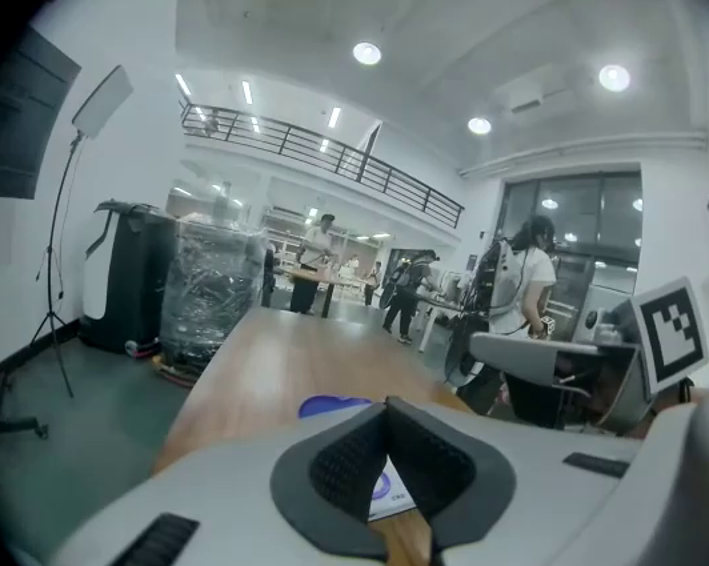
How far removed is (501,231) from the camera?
4.693m

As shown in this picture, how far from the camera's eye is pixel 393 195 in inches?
196.76

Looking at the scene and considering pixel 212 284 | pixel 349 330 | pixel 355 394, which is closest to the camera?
pixel 355 394

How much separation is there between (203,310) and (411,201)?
5317 mm

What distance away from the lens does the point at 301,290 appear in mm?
2635

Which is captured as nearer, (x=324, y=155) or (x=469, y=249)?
(x=324, y=155)

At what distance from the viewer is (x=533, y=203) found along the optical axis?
151.57 inches

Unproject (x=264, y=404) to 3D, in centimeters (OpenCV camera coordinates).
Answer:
(-15.5, 19.6, 29.1)

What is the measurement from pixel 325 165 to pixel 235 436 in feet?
16.807

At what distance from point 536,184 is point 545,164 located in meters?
0.771

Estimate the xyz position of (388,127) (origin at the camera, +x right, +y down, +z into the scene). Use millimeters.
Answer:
(782, -4229, 4715)

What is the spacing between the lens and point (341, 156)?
441.0cm

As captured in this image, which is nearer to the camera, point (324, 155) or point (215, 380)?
point (215, 380)

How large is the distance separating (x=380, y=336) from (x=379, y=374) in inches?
12.21

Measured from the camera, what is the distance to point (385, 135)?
475.6cm

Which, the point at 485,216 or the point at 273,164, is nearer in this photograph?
the point at 273,164

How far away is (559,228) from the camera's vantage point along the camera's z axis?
10.471 feet

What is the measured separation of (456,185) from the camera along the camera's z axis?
5.544 meters

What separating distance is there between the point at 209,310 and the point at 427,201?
5689mm

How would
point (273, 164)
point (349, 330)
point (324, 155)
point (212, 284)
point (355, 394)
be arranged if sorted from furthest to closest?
1. point (324, 155)
2. point (273, 164)
3. point (212, 284)
4. point (349, 330)
5. point (355, 394)

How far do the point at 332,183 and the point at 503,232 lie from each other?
15.231 ft

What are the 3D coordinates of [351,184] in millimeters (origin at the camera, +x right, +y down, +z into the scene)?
(-109, -2182, 4290)

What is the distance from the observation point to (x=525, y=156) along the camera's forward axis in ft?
11.127
